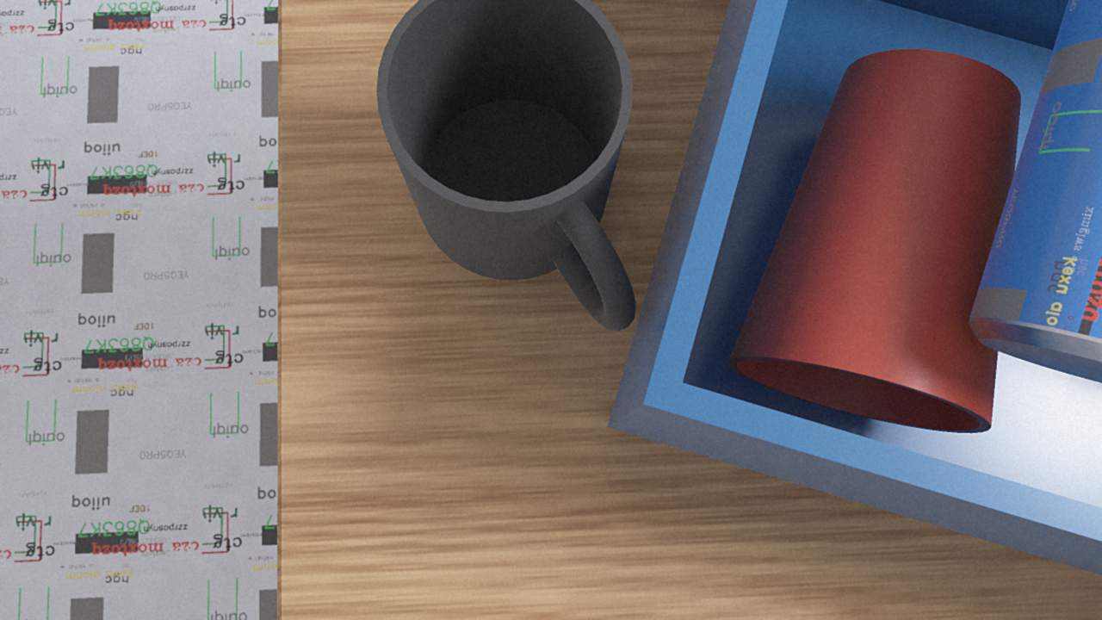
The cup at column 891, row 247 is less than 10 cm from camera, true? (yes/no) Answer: No.
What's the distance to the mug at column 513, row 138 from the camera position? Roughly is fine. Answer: The camera is 38 cm from the mug at column 513, row 138.
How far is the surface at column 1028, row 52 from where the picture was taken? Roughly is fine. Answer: It's about 39 cm away.
